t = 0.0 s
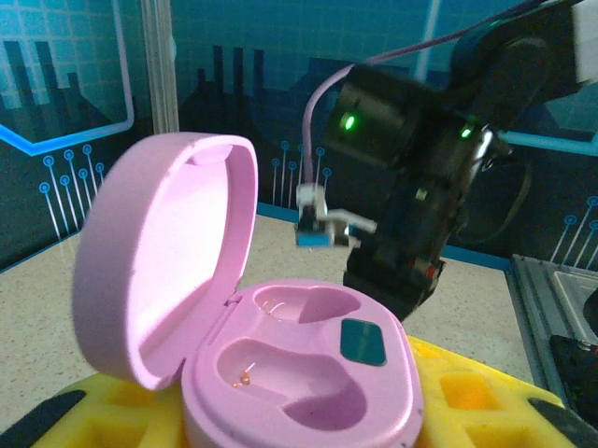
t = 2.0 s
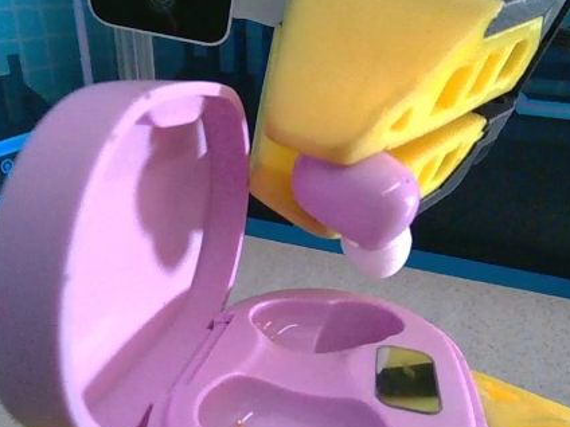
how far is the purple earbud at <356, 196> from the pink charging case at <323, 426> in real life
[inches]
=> Around 1.3 inches, point to point.
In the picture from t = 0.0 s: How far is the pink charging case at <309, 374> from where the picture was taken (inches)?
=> It's about 2.8 inches away.
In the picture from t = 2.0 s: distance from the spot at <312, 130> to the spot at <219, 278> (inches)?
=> They're about 1.5 inches apart.
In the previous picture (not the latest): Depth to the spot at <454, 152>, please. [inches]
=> It's about 10.5 inches away.
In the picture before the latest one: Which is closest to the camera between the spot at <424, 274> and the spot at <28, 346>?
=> The nearer one is the spot at <424, 274>.
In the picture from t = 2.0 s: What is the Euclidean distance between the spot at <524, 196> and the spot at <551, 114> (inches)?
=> Somewhere around 4.2 inches.
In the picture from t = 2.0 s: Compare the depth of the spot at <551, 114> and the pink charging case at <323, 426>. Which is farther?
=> The spot at <551, 114> sits farther back.
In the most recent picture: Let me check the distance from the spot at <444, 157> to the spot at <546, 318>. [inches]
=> Roughly 20.8 inches.
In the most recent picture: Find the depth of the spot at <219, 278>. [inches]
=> It's 4.0 inches away.
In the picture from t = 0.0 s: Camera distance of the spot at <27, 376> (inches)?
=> Estimated at 14.6 inches.
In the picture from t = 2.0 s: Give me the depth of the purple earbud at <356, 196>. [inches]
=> Close to 3.1 inches.
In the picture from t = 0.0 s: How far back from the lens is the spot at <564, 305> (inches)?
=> 20.9 inches.
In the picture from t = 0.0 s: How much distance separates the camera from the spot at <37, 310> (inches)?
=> Roughly 17.9 inches.
